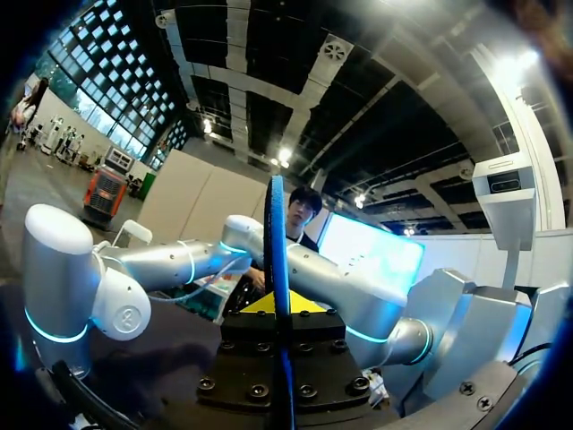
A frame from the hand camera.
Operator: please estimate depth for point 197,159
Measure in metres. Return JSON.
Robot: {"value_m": 2.276}
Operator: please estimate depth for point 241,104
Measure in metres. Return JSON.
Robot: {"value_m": 6.362}
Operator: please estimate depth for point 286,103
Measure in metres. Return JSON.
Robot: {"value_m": 5.683}
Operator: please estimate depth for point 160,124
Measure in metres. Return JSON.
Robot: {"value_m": 6.806}
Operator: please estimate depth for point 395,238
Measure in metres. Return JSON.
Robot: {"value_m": 1.624}
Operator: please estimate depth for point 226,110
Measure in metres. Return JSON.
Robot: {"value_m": 6.933}
